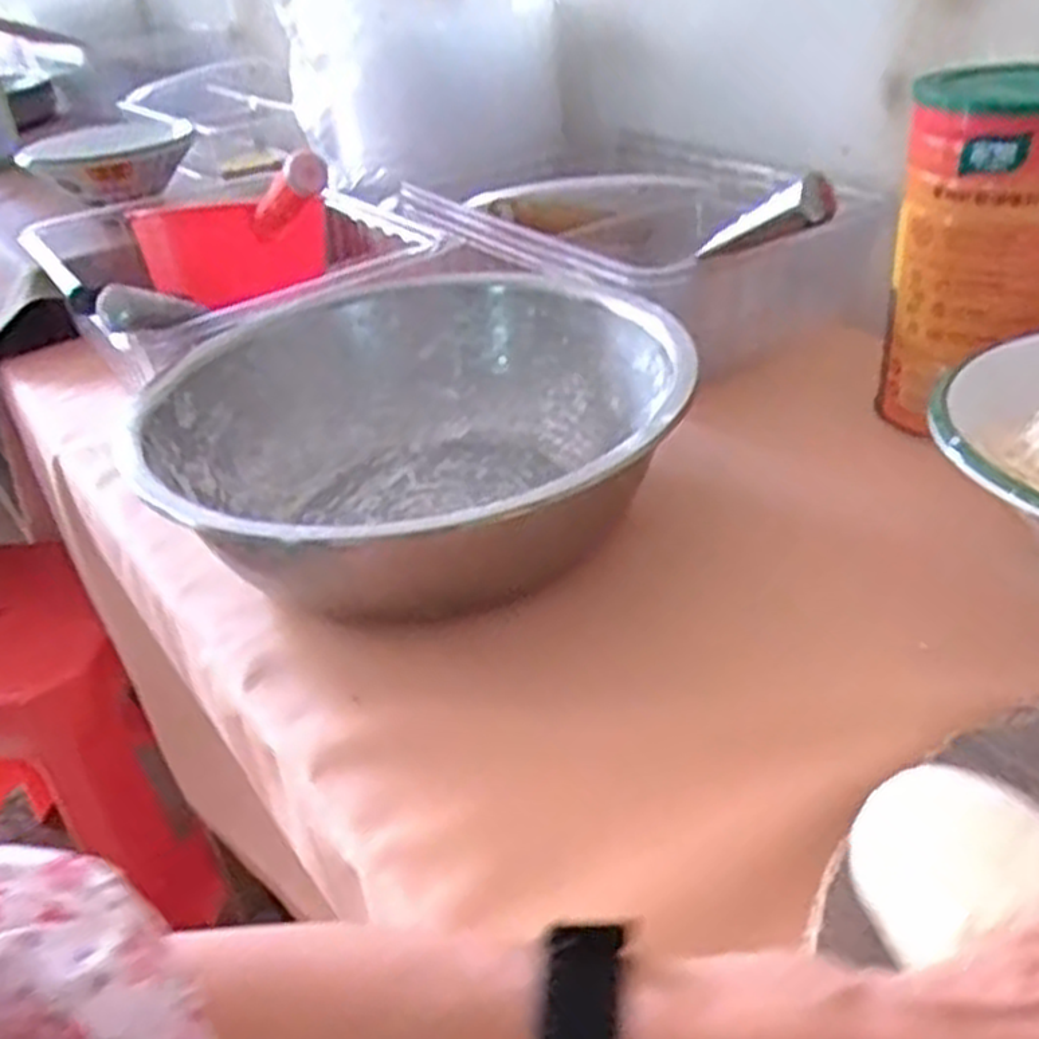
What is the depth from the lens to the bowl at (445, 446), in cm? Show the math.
Opposite edges: (125, 424), (678, 424)
True size across the view: about 35.2 cm
Size in pixels = 678 - 125 = 553 px
Focal length: about 1020 px
Depth = focal length * true size / size in pixels = 1020 * 35.2 / 553 = 64.9 cm
